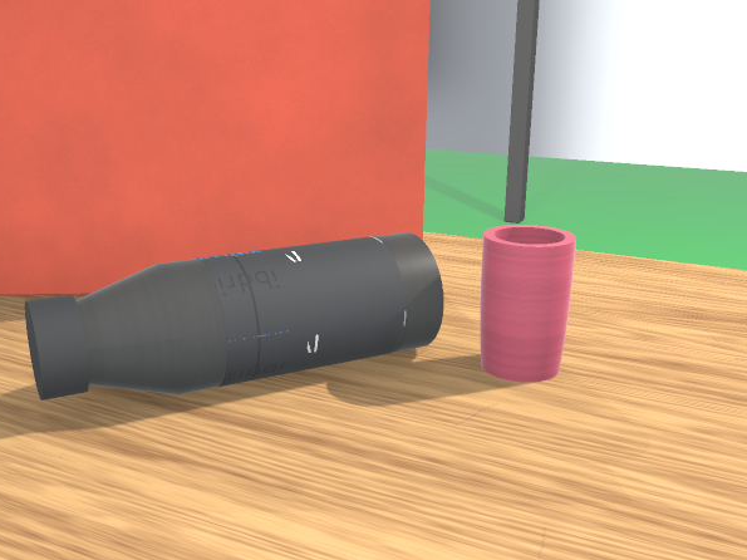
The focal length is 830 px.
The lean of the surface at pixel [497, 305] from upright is 2 degrees.
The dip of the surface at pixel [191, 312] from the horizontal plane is 59 degrees.
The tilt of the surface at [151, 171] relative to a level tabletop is 90 degrees.
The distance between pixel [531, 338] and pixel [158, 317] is 4.7 in.
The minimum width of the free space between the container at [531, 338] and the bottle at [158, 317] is 0.5 in.
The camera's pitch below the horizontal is 17 degrees.
